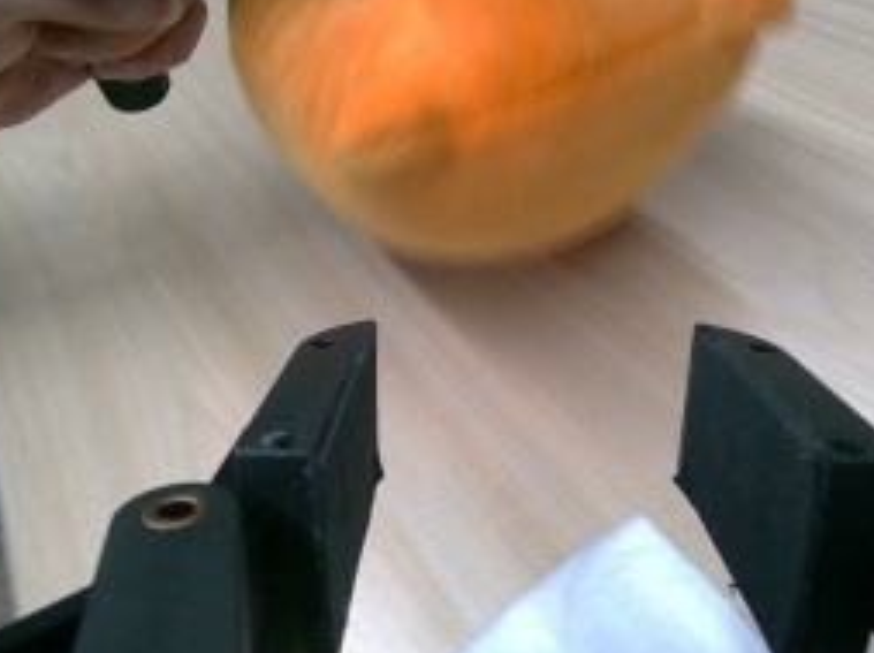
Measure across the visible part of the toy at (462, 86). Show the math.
Real size ≈ 12.6 cm
Endpoints: (243, 86), (734, 86)
Apparent size = 734 - 243 = 491 px
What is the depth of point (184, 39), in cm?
21.8
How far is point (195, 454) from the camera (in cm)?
23.8
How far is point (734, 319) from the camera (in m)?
0.214
